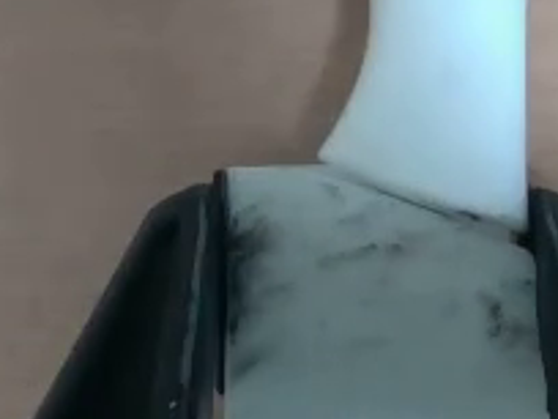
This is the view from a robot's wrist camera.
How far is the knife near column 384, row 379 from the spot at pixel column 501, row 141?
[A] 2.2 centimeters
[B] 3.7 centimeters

B

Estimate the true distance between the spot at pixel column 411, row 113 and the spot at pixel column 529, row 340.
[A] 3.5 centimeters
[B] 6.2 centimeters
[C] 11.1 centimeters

A

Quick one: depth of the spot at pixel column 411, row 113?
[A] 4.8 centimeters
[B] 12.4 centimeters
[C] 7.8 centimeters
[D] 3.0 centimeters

B

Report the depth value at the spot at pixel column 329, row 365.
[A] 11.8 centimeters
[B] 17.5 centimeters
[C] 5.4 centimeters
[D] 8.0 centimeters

A

